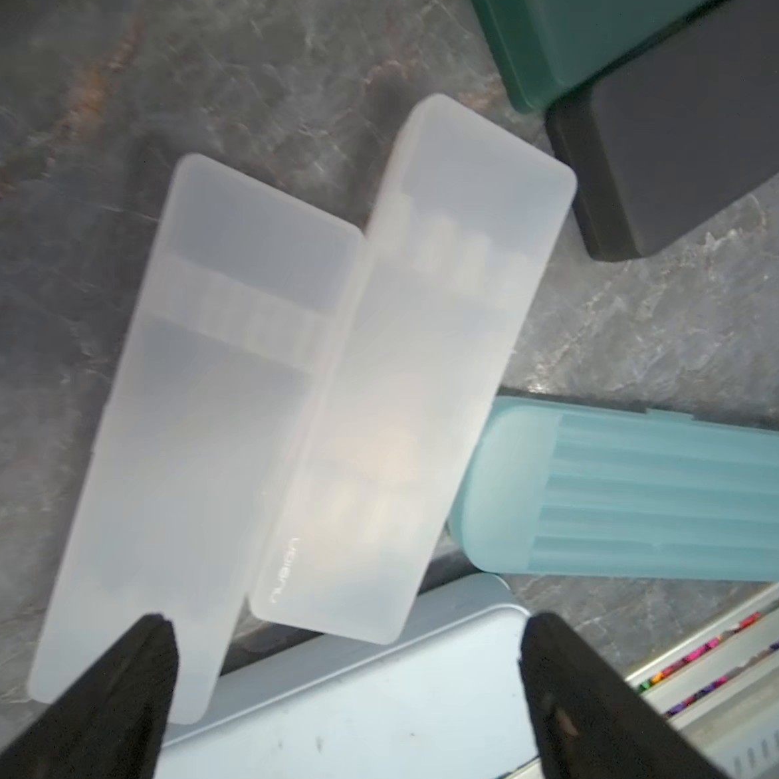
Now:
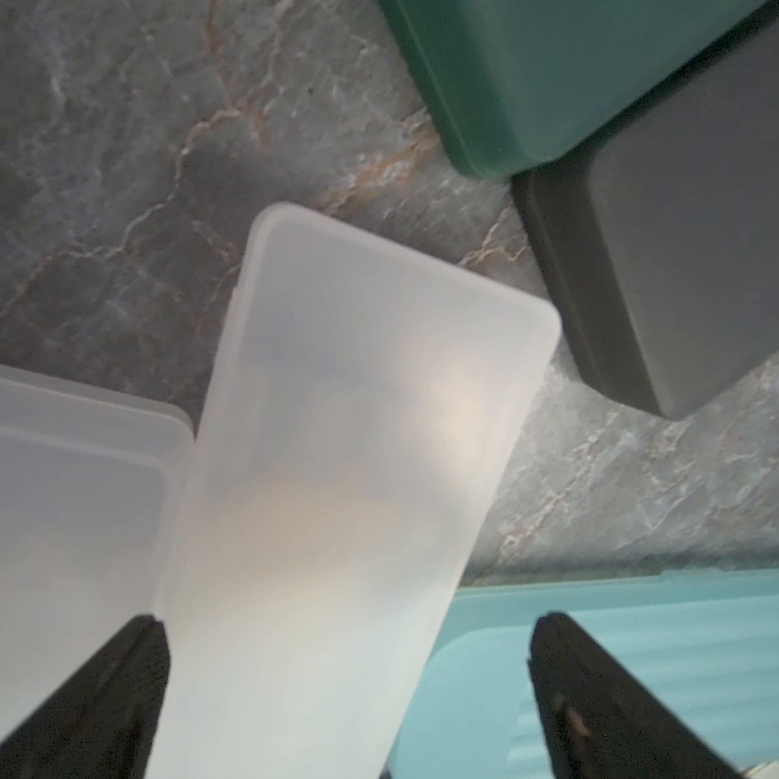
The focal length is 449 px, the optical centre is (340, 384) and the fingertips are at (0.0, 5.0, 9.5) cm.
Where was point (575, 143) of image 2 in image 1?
[585, 78]
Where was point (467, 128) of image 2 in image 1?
[524, 75]
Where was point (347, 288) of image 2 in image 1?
[460, 154]
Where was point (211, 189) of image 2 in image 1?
[378, 103]
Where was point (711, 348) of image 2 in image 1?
[669, 201]
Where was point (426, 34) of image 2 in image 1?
[504, 25]
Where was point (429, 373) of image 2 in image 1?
[497, 217]
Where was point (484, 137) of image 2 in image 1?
[533, 74]
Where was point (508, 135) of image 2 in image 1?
[548, 72]
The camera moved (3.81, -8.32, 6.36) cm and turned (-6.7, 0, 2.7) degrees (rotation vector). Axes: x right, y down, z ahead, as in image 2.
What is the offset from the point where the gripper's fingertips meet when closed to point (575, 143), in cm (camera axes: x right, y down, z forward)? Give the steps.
Same point in image 1: (585, 78)
Lens distortion: small, but non-square pixels can throw off triangulation
Estimated depth: about 8.5 cm
Right of the camera: about 4.5 cm
Down from the camera: about -4.3 cm
From the fingertips = (right, down, depth) - fingertips = (4.5, -4.3, 8.5) - (0.0, 5.0, 9.5) = (4.5, -9.3, -1.0) cm
Between the fingers? no
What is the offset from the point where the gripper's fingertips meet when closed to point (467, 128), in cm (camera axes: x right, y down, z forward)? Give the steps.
Same point in image 1: (524, 75)
Lens distortion: small, but non-square pixels can throw off triangulation
Estimated depth: about 9.4 cm
Right of the camera: about 2.7 cm
Down from the camera: about -5.0 cm
From the fingertips = (right, down, depth) - fingertips = (2.7, -5.0, 9.4) - (0.0, 5.0, 9.5) = (2.7, -10.0, -0.1) cm
Between the fingers? no
